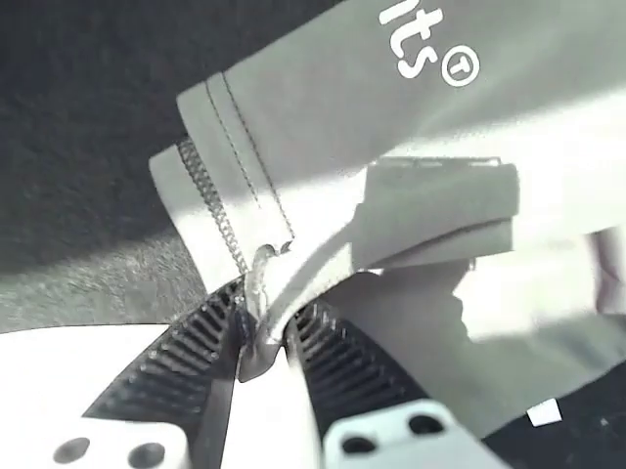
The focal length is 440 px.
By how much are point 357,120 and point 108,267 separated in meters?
0.109

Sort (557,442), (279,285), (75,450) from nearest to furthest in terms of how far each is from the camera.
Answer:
(75,450)
(279,285)
(557,442)

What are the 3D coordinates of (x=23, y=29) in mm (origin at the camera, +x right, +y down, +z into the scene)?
(-92, -65, 147)

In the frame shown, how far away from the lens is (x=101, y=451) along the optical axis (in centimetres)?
7.3

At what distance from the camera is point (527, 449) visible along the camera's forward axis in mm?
216

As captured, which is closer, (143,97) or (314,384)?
(314,384)

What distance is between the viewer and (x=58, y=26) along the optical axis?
0.146m

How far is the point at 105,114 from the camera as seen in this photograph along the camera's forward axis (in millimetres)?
155

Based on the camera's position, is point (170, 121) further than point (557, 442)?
No

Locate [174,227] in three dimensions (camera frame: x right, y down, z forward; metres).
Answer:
(-0.048, 0.000, 0.167)

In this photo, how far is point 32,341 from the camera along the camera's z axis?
180 millimetres

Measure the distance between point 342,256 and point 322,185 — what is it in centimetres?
2.6

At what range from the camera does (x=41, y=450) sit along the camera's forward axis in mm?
73

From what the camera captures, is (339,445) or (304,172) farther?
(304,172)

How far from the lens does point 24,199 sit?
0.539ft

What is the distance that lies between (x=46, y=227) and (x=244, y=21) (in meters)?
0.104

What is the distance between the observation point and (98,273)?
173mm

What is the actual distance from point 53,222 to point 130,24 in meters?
0.077

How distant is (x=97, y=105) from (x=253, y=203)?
0.064m

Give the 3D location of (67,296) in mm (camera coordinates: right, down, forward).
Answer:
(-92, 27, 175)

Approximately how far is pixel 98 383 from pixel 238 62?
0.143 metres

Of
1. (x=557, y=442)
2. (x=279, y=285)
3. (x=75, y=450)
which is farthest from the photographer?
(x=557, y=442)

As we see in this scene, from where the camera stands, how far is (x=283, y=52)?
0.145m
